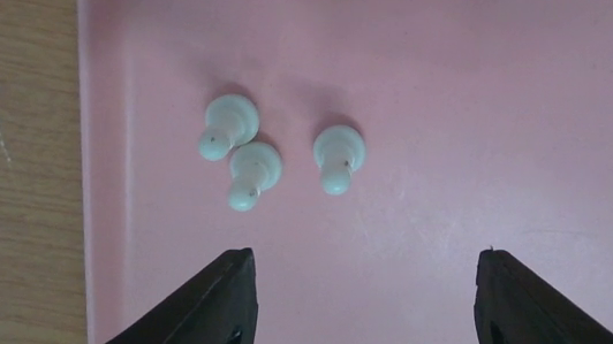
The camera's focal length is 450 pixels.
Q: Is the pink tray at (531, 67) left or right of the robot hand? Answer in JSON.
A: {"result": "right"}
Q: Please tell me how far I should go up or down in the gripper's frame to center on the pink tray at (531, 67). Use m. A rough figure will do. Answer in JSON. Count down as positive.
A: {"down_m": -0.03}
Q: What's the forward offset of the pink tray at (531, 67) from the fingertips along the tool axis (m)? A rough figure will do. Answer in JSON.
A: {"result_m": 0.05}
Q: How far forward, along the gripper's axis, is the small white pawn at (339, 148) from the tips of the jaws (m)? A rough figure will do. Answer in JSON.
A: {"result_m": 0.05}
